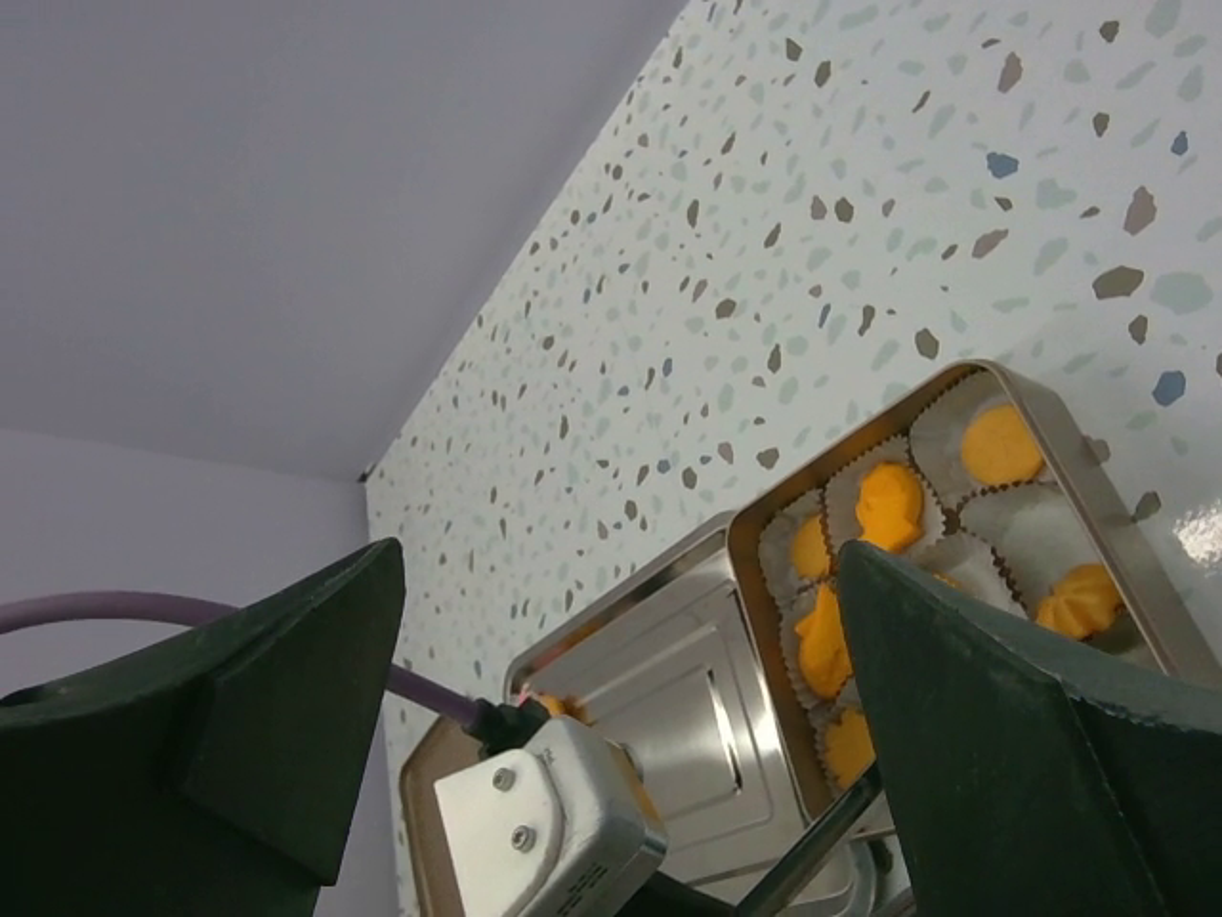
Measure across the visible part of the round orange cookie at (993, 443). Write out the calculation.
Actual size ~ 3.9 cm
Edge pixels: (977, 415), (1016, 483)
Size in pixels = sqrt((1016 - 977)**2 + (483 - 415)**2) = 78 px
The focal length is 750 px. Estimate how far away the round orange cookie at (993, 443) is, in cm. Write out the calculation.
Distance = focal length * actual size / size in pixels = 750 * 3.9 / 78 = 37.5 cm
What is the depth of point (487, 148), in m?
0.77
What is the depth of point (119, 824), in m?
0.07
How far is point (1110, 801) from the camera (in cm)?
6.5
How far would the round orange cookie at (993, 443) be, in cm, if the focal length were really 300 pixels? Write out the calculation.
Distance = focal length * actual size / size in pixels = 300 * 3.9 / 78 = 15.0 cm
